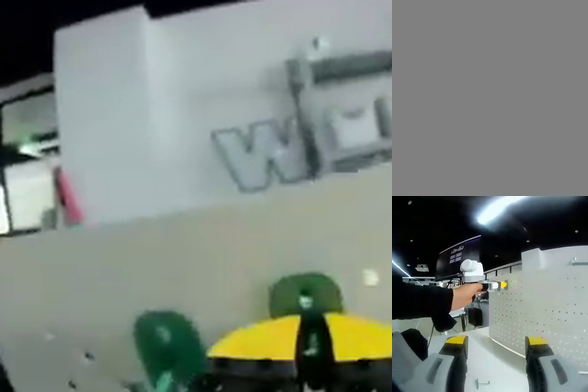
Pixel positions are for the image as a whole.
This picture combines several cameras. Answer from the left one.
<question>Is the green hook @ <304, 295> at a shallower depth than pixel <139, 319>?</question>
<answer>Yes.</answer>
<question>Is pixel <34, 94> at a shallower depth than pixel <117, 141>?</question>
<answer>No.</answer>
<question>Is pixel <243, 310> at a shallower depth than pixel <259, 70>?</question>
<answer>Yes.</answer>
